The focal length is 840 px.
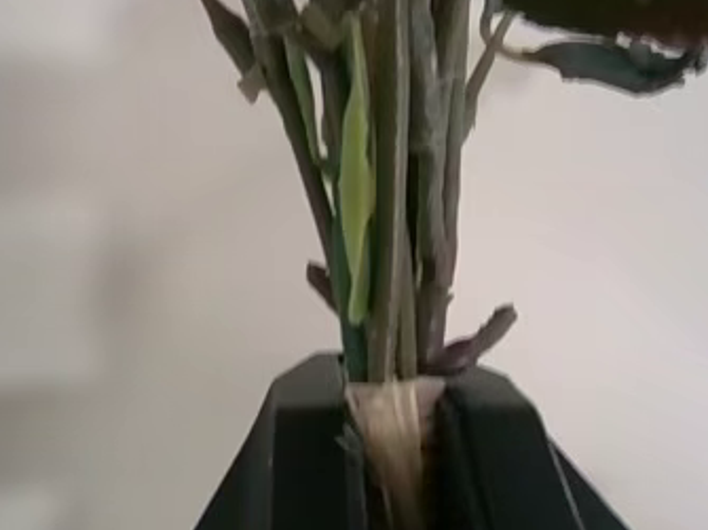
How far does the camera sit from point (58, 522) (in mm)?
122

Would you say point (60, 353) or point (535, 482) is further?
point (60, 353)

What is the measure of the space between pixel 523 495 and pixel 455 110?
4.4 centimetres

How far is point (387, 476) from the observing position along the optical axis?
0.078 metres

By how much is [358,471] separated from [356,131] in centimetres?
3.5

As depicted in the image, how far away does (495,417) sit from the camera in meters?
0.077

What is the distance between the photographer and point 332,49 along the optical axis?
0.294 feet

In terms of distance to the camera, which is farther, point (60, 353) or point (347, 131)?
point (60, 353)

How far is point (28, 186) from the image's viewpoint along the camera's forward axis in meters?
0.135

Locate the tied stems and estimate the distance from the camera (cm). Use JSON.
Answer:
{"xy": [396, 440], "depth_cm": 7.9}

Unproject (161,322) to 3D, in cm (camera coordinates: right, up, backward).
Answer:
(-3.2, -0.9, -13.4)

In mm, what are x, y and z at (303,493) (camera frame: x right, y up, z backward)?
(-4, -19, -68)

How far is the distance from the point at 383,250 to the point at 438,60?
22mm

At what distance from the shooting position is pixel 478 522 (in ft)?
0.217

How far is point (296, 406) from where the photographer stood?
7.8 centimetres

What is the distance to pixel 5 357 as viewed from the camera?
0.128 metres
